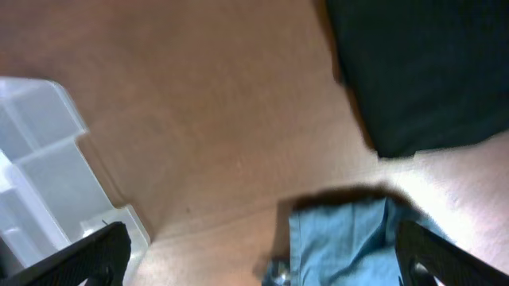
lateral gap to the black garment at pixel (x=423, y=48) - right 15.1 centimetres
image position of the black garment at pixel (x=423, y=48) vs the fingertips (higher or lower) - higher
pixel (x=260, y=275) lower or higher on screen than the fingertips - lower
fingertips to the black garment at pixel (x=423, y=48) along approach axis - 17.1 centimetres
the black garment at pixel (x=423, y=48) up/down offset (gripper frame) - up 5.3 centimetres
